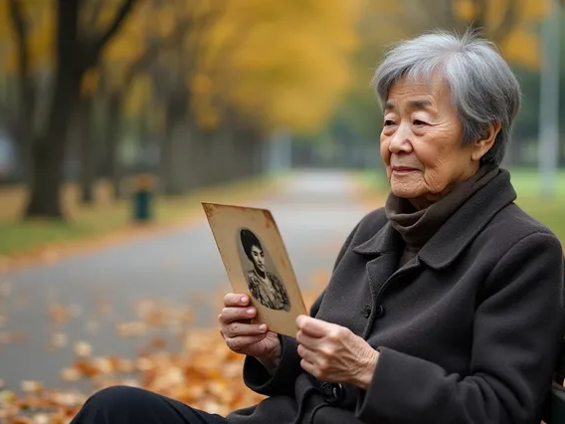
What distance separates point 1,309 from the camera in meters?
10.8

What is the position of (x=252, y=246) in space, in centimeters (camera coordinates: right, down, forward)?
(-8, 9, 289)

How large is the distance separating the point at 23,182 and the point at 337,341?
44970mm

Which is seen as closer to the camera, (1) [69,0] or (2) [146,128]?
(1) [69,0]

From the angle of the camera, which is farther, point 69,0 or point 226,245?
point 69,0

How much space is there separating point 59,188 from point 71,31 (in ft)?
9.95

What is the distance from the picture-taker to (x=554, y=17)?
3937cm

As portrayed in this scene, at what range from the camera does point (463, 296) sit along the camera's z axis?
2.78 m

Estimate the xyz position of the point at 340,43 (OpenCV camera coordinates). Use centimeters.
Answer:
(203, -587, 3959)

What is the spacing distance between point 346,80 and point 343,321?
154ft

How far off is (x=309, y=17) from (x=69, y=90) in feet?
39.5

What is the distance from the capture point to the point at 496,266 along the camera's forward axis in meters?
2.76

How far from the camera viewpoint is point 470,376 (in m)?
2.69

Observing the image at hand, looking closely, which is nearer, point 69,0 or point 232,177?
point 69,0

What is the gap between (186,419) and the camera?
3.05 meters

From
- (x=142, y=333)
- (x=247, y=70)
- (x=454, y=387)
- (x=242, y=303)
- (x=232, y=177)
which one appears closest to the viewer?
(x=454, y=387)

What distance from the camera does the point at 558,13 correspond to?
47.1m

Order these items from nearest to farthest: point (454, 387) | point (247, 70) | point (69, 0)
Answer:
point (454, 387), point (69, 0), point (247, 70)

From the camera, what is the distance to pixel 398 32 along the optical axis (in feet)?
124

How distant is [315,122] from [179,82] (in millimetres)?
32302

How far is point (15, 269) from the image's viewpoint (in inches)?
575

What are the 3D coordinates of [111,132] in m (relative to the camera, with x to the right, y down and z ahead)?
(-5.34, -2.48, 35.78)

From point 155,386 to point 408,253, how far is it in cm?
406
